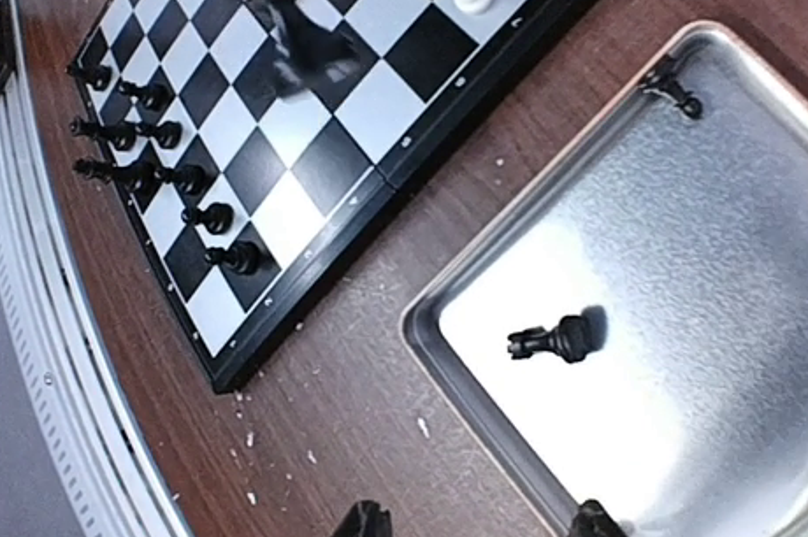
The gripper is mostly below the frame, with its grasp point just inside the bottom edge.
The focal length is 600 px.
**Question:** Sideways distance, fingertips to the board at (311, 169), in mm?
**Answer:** left: 69 mm

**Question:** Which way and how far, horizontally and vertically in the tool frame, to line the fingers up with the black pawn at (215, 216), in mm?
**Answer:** left: 121 mm, down: 23 mm

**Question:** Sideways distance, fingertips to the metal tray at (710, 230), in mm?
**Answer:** right: 83 mm

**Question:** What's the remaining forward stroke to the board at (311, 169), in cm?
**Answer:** about 17.4 cm

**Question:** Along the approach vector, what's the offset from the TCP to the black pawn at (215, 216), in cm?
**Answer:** about 17.8 cm

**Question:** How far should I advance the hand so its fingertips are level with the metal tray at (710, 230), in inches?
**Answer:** about 4.5 in

